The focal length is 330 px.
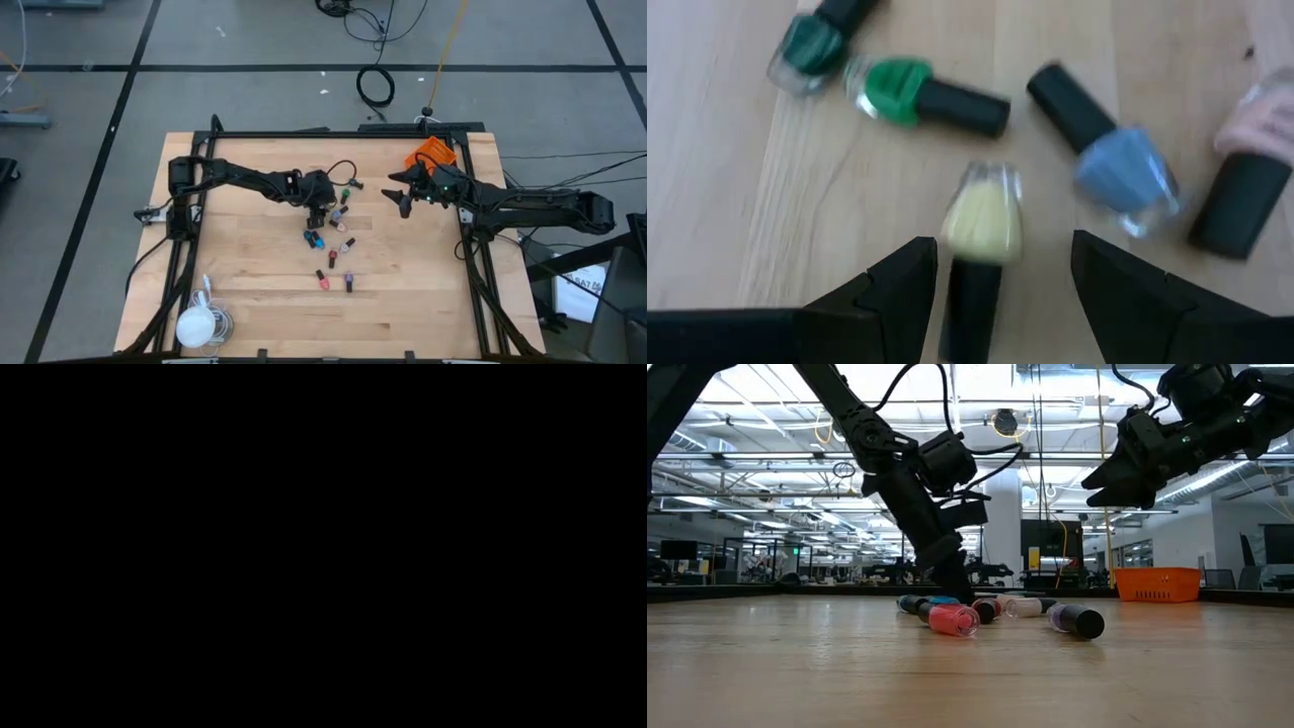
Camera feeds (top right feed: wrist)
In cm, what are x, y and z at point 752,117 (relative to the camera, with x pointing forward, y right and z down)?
(11.1, -7.6, -2.3)

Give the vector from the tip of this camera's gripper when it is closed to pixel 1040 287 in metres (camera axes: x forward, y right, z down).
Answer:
(-0.010, 0.010, 0.012)

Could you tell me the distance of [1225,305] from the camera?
0.199 ft

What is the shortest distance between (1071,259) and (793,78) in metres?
0.108

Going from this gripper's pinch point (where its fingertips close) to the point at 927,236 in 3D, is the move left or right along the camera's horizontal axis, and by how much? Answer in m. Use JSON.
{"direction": "left", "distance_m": 0.025}

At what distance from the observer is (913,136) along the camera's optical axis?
11.0 cm

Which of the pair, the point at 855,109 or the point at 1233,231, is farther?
the point at 855,109

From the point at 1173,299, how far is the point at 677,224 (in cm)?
14.1

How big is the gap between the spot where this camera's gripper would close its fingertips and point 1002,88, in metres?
0.052

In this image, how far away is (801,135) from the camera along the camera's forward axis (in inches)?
4.32

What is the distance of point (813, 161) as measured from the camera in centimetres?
10.8

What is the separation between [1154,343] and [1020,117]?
0.074 m

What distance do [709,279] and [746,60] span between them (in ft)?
0.246

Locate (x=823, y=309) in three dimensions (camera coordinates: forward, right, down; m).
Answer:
(0.058, -0.027, 0.022)

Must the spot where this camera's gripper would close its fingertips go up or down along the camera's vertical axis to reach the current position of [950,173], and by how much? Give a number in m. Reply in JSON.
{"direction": "up", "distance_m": 0.023}

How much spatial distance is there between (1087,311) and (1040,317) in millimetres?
14

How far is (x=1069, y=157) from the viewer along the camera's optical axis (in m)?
0.106

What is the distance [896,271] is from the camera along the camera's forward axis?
2.93 inches

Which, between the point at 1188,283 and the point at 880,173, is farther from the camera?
the point at 880,173

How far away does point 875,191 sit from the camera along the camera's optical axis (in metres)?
0.105

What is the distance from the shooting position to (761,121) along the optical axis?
0.111 meters

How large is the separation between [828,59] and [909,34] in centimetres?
3.0

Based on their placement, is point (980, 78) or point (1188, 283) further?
point (980, 78)

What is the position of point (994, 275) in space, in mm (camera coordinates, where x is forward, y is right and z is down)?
(89, 6, 24)

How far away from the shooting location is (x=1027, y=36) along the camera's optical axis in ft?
0.372
